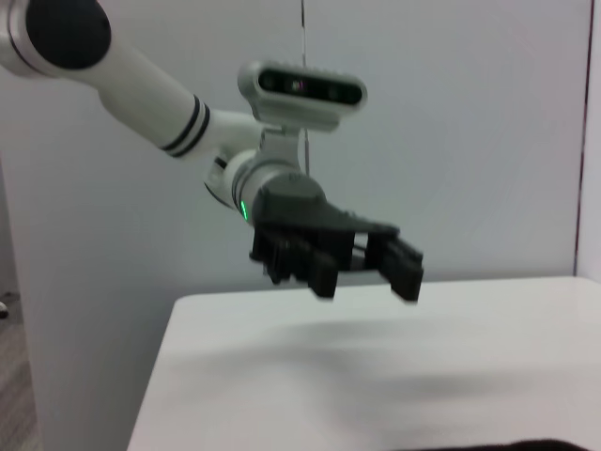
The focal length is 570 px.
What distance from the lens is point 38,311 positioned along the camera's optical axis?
806 mm

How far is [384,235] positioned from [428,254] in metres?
0.42

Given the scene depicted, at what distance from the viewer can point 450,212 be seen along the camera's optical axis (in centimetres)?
87.3

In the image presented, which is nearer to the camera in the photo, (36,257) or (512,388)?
(512,388)

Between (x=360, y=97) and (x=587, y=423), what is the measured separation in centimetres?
34.3

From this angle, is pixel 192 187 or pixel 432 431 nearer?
pixel 432 431

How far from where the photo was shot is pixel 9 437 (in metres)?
1.47

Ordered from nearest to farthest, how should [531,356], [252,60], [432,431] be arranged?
[432,431] < [531,356] < [252,60]

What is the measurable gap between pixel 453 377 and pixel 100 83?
0.43 meters

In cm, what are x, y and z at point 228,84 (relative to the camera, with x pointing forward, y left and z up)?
(77.6, 10.6, 19.4)

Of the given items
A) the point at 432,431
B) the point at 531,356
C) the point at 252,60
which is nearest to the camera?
the point at 432,431

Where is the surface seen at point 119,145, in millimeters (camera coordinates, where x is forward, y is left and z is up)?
(770, 252, 110)

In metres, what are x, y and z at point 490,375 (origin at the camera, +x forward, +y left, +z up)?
(0.580, -0.186, -0.150)

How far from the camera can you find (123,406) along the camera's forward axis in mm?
864

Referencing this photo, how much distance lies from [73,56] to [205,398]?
32.3 centimetres

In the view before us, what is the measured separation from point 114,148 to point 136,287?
19.9 centimetres

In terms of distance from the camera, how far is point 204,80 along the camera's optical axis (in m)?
0.77

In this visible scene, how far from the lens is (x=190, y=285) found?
0.83 m

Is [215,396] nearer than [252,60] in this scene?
Yes

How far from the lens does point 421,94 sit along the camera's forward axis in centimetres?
82.6

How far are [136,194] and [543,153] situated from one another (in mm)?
607

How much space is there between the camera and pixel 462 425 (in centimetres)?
49.1

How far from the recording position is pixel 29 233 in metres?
0.78
